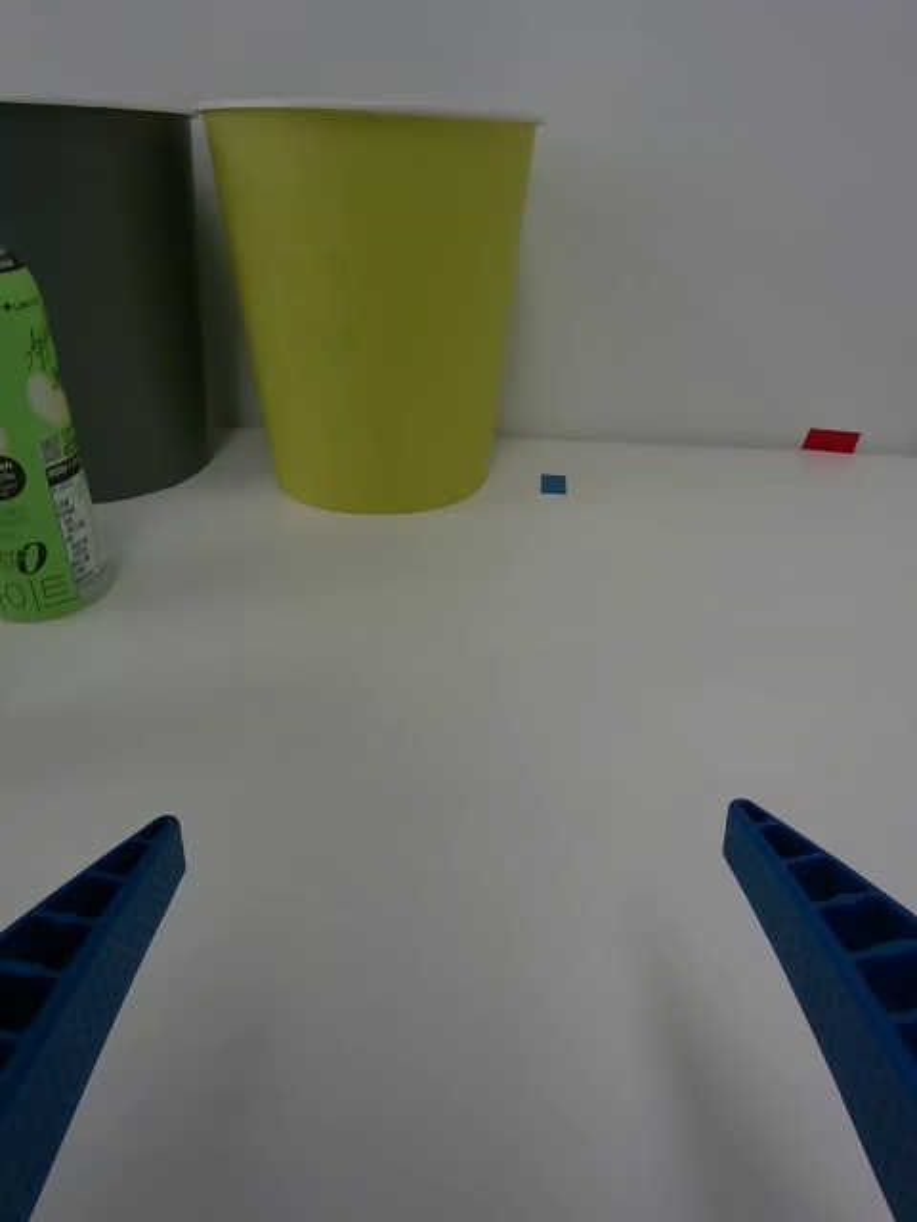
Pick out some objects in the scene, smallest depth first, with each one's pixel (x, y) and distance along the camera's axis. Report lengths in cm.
yellow bucket: [375, 252], 40.7 cm
dark gray bucket: [96, 201], 41.7 cm
blue tape square: [551, 484], 55.7 cm
red tape piece: [820, 440], 63.9 cm

